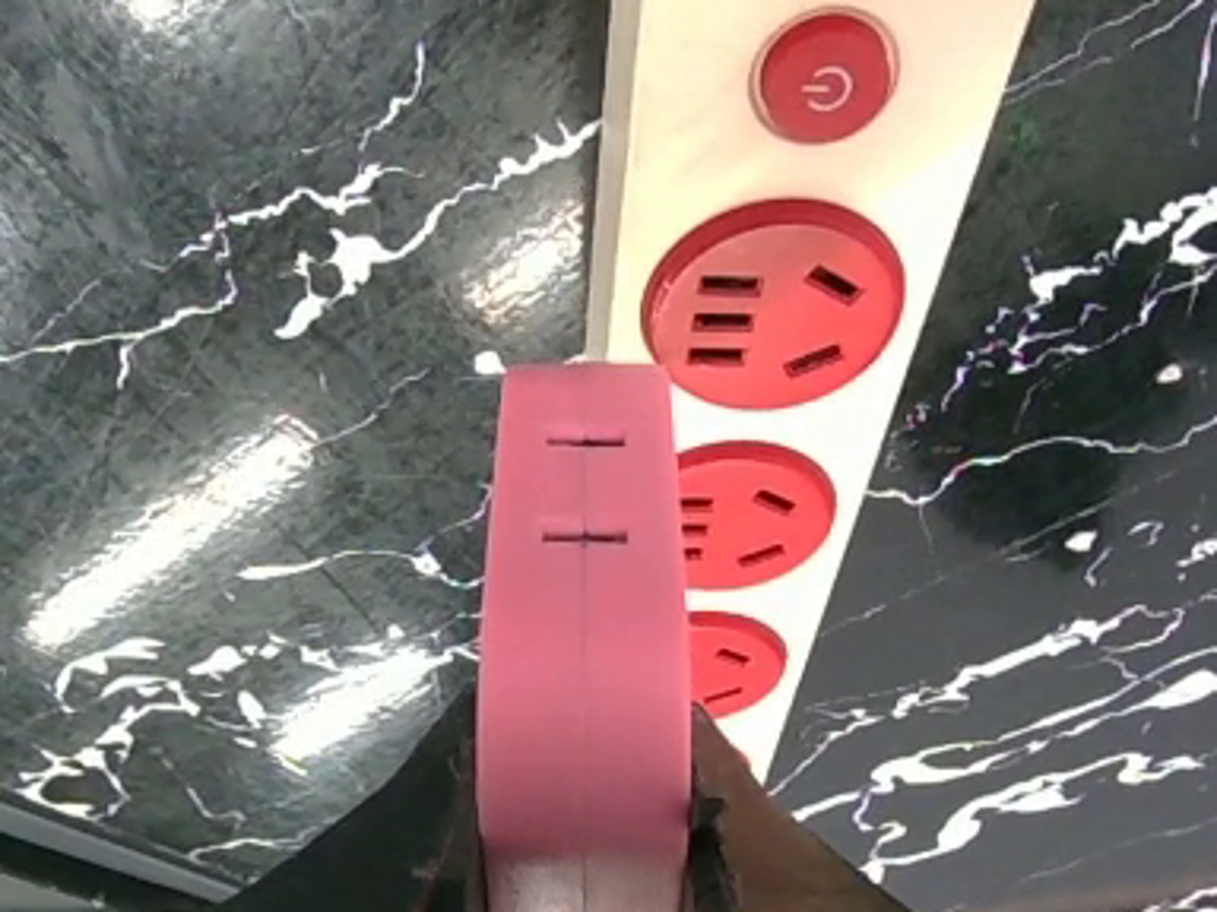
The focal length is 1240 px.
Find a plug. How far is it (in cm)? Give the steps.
Location: (584, 634)
Endpoints: (476, 717), (689, 717)
Span in pixels = 689 - 476 = 213 px
Real span: about 1.7 cm
Distance = focal length * real span / span in pixels = 1240 * 1.7 / 213 = 9.9 cm
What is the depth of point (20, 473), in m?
0.232
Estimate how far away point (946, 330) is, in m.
0.218
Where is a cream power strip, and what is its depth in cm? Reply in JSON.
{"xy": [857, 17], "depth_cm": 14.0}
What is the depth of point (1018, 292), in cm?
21.2
